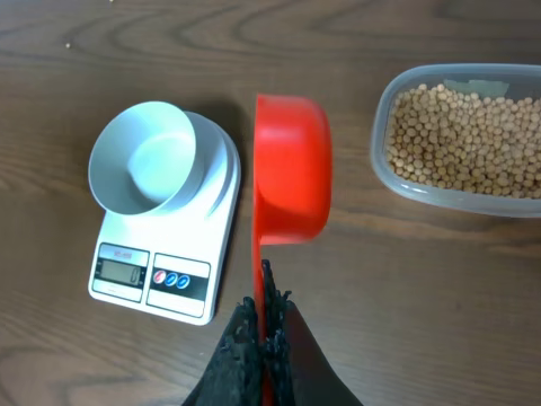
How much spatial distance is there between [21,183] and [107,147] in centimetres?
21.8

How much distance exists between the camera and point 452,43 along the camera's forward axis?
0.388 metres

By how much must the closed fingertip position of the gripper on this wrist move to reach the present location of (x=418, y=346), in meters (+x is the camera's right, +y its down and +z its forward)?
(0.131, 0.089, 0.223)

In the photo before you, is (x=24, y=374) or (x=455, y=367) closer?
(x=455, y=367)

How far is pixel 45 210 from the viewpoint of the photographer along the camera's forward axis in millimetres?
470

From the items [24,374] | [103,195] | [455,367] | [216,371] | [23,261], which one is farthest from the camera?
[23,261]

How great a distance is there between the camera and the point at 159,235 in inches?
15.27

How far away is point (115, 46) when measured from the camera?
52.2cm

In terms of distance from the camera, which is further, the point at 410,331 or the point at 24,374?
the point at 24,374

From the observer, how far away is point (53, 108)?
0.520m

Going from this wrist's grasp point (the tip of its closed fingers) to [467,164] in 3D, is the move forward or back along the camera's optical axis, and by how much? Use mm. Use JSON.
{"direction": "forward", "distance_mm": 205}

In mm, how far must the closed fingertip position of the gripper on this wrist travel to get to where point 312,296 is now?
267

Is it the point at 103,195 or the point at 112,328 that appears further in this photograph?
the point at 112,328

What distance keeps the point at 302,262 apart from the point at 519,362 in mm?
191

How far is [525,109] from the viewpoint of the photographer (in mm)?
305

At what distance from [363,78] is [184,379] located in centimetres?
36.7

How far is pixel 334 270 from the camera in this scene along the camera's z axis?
0.354m

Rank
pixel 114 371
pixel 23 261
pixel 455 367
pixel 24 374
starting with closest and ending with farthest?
pixel 455 367 < pixel 114 371 < pixel 24 374 < pixel 23 261

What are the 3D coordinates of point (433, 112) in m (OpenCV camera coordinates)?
(0.135, -0.076, 0.309)

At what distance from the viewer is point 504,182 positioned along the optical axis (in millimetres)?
292

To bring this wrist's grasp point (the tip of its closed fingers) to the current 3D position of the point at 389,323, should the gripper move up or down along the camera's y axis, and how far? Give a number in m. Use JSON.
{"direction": "down", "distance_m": 0.072}

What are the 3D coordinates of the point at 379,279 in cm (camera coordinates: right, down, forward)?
(10.0, 7.0, 34.1)

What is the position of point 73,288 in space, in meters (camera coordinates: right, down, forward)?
(-0.235, 0.102, 0.425)

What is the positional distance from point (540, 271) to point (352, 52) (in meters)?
0.283

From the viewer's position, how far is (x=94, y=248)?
433 millimetres

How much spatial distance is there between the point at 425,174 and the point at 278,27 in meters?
0.273

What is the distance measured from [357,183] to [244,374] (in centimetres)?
32.5
